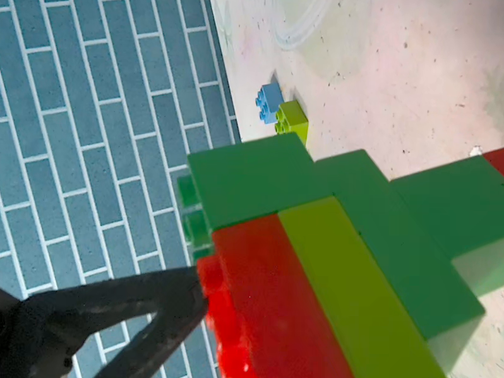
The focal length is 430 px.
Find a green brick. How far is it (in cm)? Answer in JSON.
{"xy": [255, 179], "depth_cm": 13.0}
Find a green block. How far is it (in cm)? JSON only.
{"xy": [441, 303], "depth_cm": 11.0}
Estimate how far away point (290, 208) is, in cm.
12.3
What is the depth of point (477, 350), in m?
0.241
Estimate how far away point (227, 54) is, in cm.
69.7
